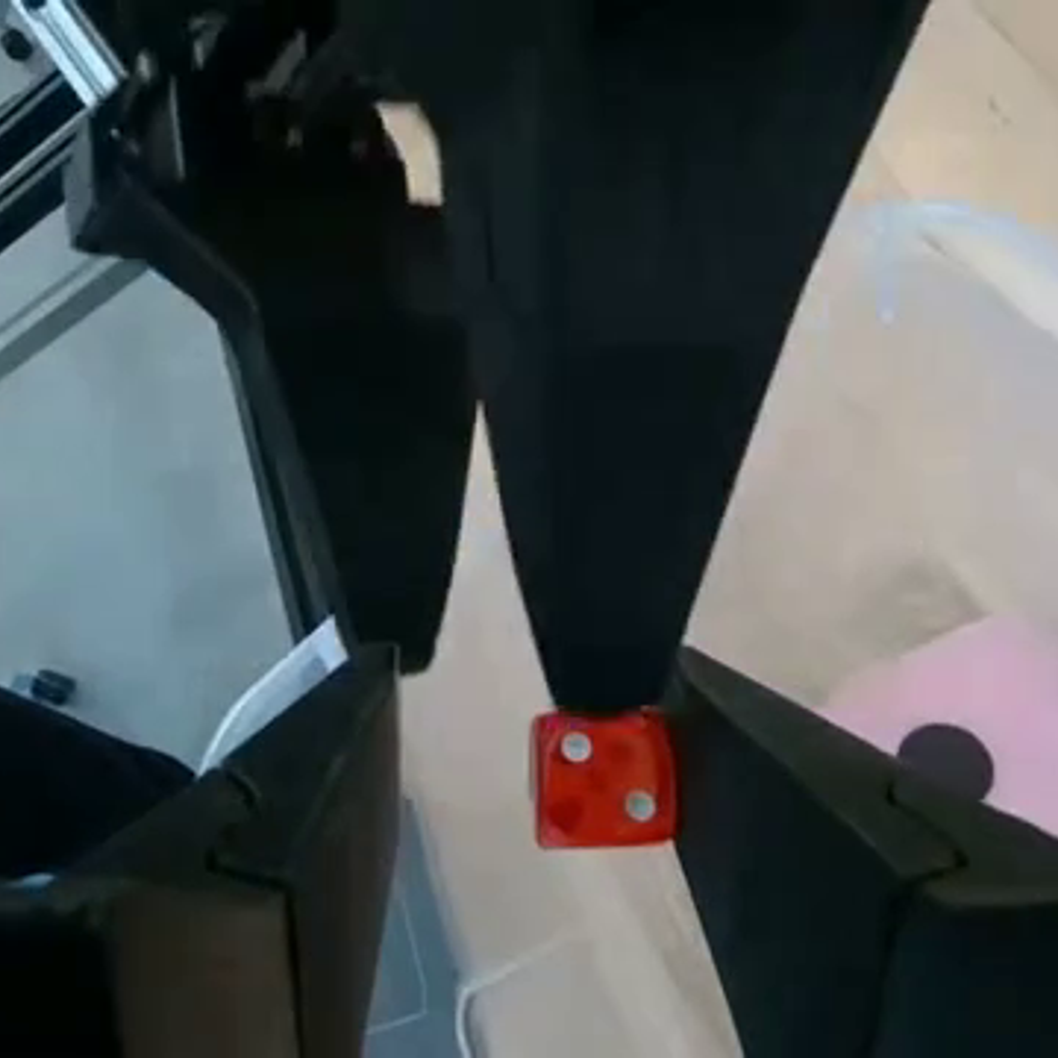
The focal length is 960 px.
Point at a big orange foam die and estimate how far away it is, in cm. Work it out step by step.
Location: (601, 759)
Opposite edges: (532, 783), (673, 775)
Apparent span = √((673 − 532)² + (783 − 775)²) = 141 px
Physical span ≈ 1.4 cm
Distance from the camera = focal length × physical span / apparent span = 960 × 1.4 / 141 = 9.5 cm
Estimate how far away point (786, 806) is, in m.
0.074
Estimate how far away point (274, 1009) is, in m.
0.056
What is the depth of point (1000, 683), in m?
0.177
